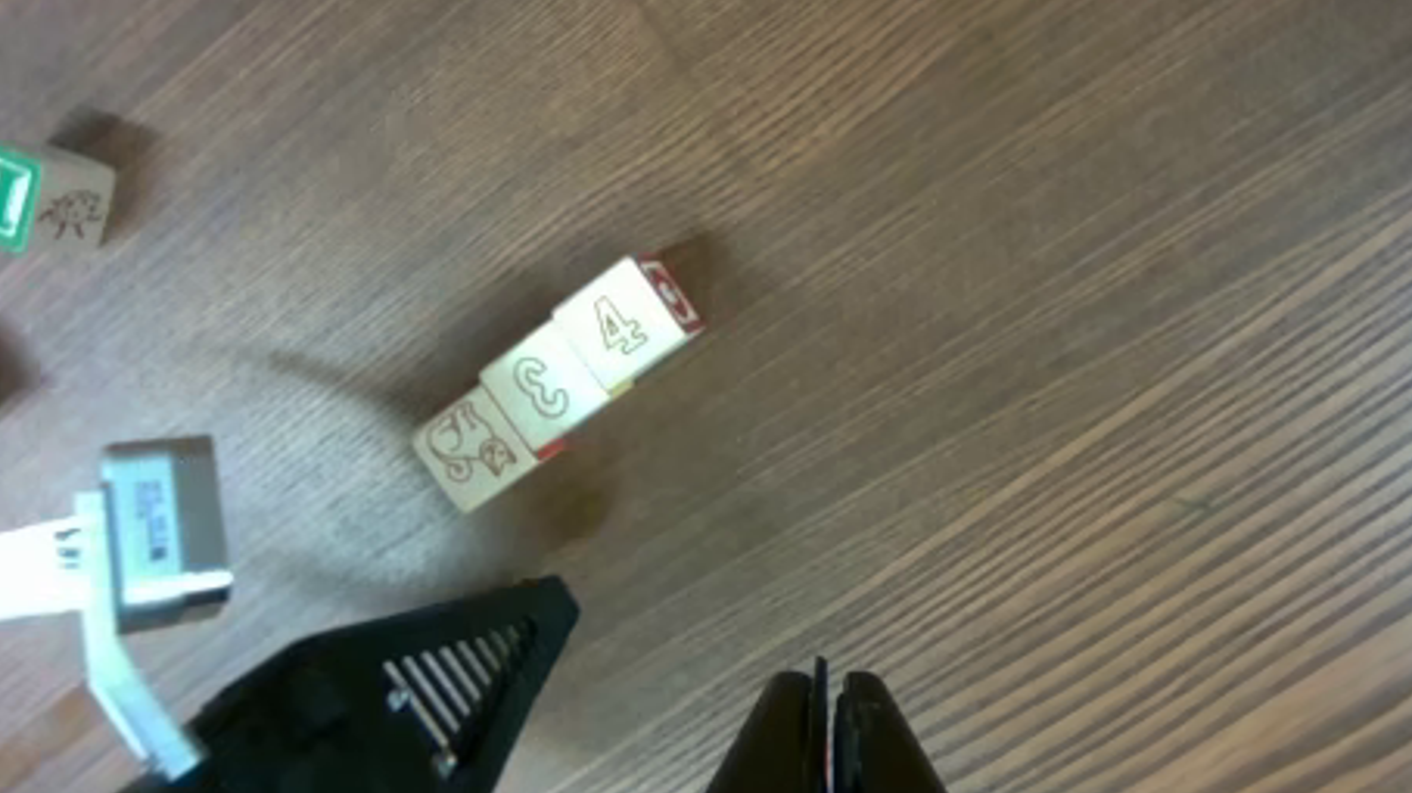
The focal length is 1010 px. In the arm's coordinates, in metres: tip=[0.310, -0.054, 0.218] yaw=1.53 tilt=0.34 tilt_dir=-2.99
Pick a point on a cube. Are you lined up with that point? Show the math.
Cube: at (23, 194)
Spot straight below the gripper: (880, 389)
Gap right in the picture ≈ -0.266 m
Gap up in the picture ≈ 0.061 m
Picture right, in the arm's axes = (cos(yaw), sin(yaw)) = (cos(1.53), sin(1.53)) = (0.041, 0.999)
Picture up, in the arm's axes = (-sin(yaw), cos(yaw)) = (-0.999, 0.041)
Move = gap right × picture right + gap up × picture up = -0.266 × (0.041, 0.999) + 0.061 × (-0.999, 0.041) = (-0.072, -0.263) m
New position = tip + move = (0.310, -0.054) + (-0.072, -0.263) = (0.238, -0.317) m
Distance to move = √((-0.072)² + (-0.263)²) = 0.273 m
Lined up (within 0.02 m)? 0.273 ≥ 0.02, so no
